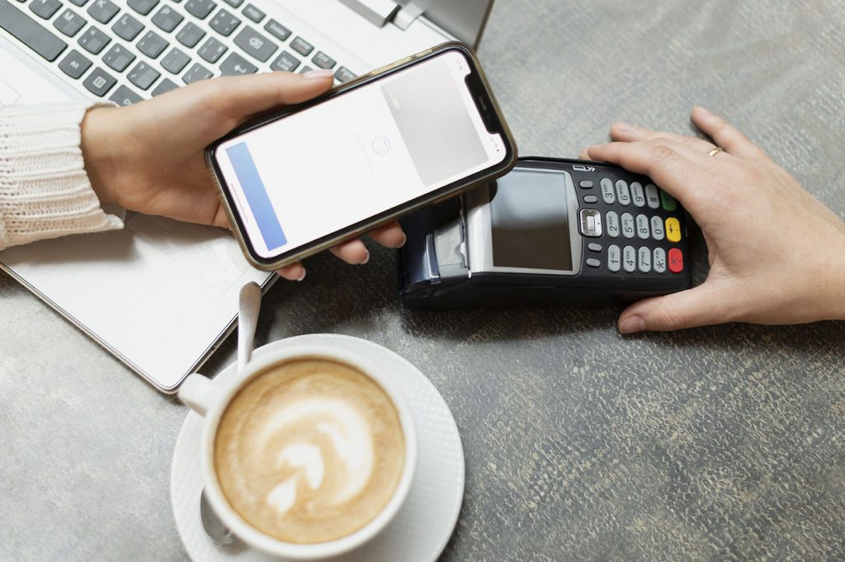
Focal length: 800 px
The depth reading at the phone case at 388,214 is 0.42 m.
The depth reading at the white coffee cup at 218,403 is 0.37 m.
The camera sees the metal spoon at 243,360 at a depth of 0.41 m.
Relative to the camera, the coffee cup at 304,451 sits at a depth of 0.38 m.
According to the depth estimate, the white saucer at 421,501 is 0.41 m from the camera.
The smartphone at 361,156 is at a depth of 0.43 m.
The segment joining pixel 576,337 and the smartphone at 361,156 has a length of 0.16 m.
